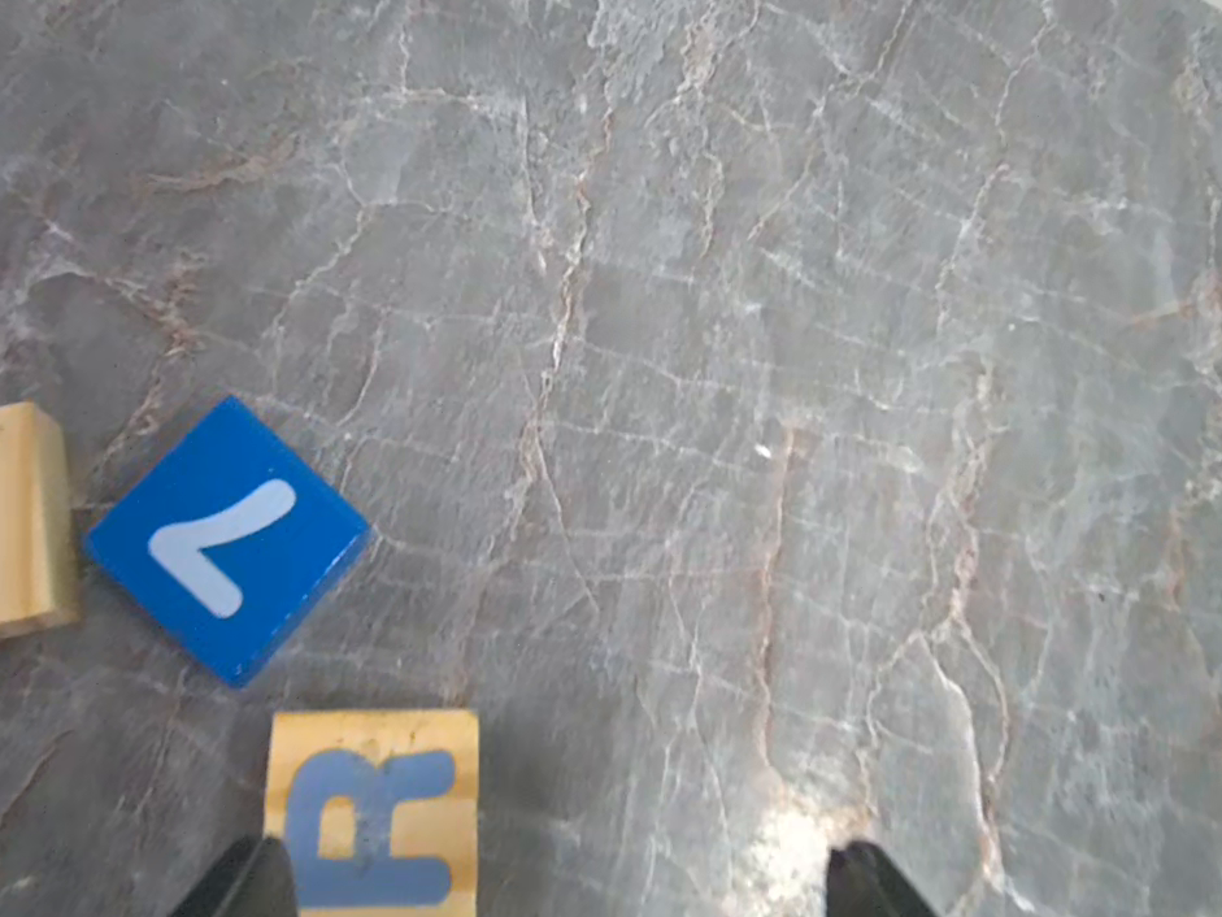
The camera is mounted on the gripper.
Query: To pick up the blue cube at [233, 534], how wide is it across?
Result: 0.031 meters
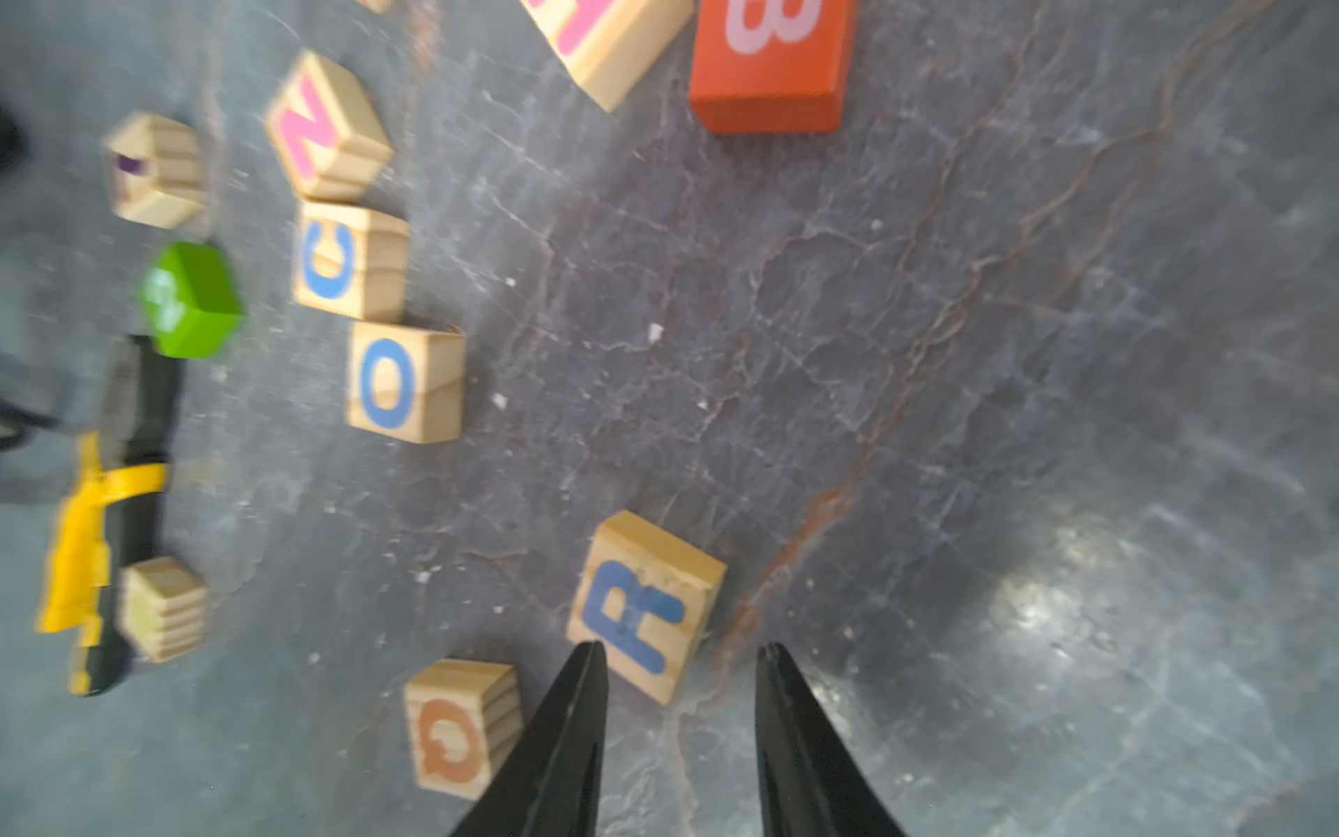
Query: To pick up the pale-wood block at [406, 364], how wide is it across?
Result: 0.034 meters
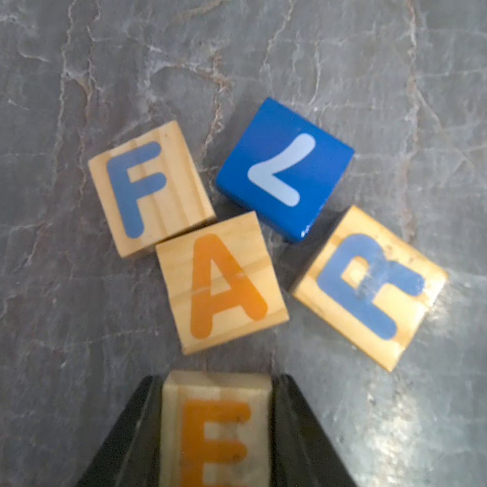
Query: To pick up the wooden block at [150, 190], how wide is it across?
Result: 0.029 meters
